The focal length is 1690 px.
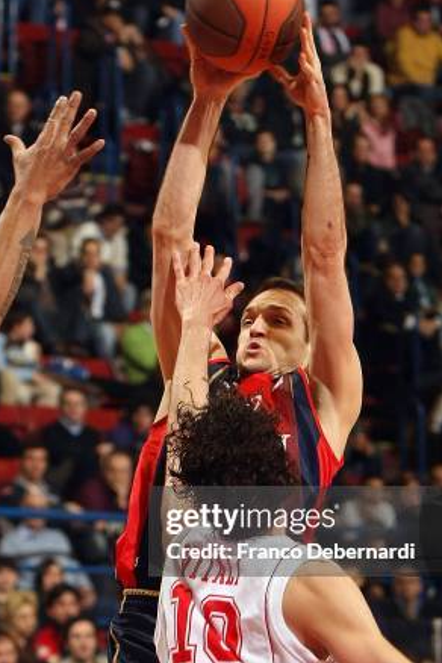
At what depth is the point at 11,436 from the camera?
1024 cm

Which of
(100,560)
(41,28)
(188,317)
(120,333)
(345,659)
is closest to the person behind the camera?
(345,659)

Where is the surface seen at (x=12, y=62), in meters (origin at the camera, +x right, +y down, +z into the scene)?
(-1.64, -2.12, 13.40)

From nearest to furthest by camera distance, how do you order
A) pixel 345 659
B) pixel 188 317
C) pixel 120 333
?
pixel 345 659, pixel 188 317, pixel 120 333

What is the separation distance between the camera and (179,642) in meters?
3.58

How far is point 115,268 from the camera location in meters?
11.6

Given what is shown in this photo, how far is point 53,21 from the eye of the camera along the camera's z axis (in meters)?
13.6

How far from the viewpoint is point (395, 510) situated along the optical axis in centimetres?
1005

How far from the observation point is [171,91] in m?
13.3

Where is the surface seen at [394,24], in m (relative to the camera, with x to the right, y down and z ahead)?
(1.58, -2.79, 15.50)

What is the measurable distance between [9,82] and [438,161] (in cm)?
367

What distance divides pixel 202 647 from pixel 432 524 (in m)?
6.79

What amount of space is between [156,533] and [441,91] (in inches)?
452

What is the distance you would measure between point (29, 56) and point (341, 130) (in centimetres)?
256

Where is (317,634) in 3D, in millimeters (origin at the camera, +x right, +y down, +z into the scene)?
(195, 617, 3420)

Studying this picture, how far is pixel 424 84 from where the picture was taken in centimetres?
1527

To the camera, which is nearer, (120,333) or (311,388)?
(311,388)

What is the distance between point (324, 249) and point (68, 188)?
25.6ft

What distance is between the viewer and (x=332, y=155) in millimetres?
4812

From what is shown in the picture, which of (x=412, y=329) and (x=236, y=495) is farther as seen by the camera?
(x=412, y=329)

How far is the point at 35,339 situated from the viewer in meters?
11.1

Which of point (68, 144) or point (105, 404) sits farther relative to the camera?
point (105, 404)

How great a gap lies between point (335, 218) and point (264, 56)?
1.99 feet
